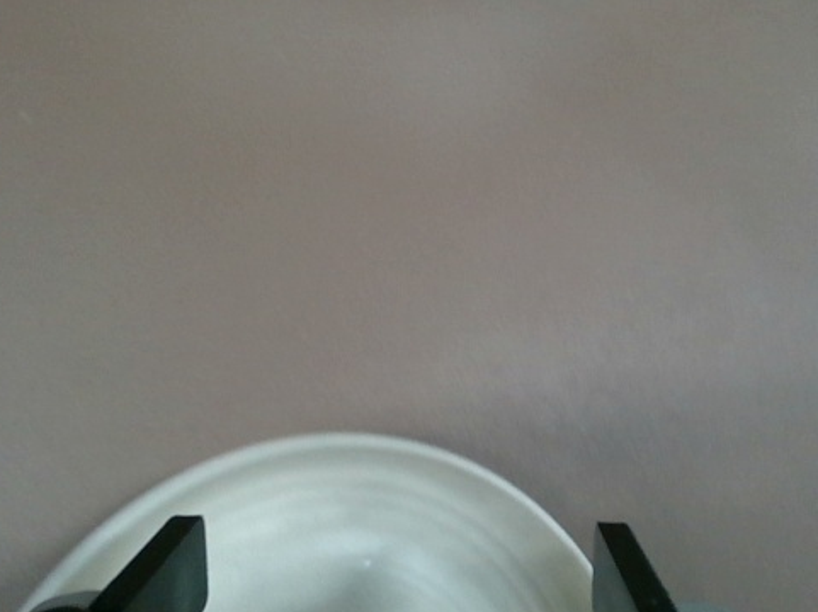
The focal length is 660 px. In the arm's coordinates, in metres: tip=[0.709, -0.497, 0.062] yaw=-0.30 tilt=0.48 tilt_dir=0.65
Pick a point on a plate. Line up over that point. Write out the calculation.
Plate: pixel (366, 553)
Spot straight below the gripper: (364, 543)
Gap right in the picture: about 0.001 m
Gap up in the picture: about -0.003 m
Picture right, in the arm's axes = (cos(yaw), sin(yaw)) = (cos(-0.30), sin(-0.30)) = (0.955, -0.296)
Picture up, in the arm's axes = (-sin(yaw), cos(yaw)) = (0.296, 0.955)
Move = gap right * picture right + gap up * picture up = 0.001 * (0.955, -0.296) + (-0.003) * (0.296, 0.955) = (0.000, -0.003) m
New position = tip + move = (0.709, -0.497) + (0.000, -0.003) = (0.709, -0.500) m
Distance to move = sqrt(0.000^2 + (-0.003)^2) = 0.003 m
Lined up before the move (within 0.02 m)? 0.003 < 0.02, so yes
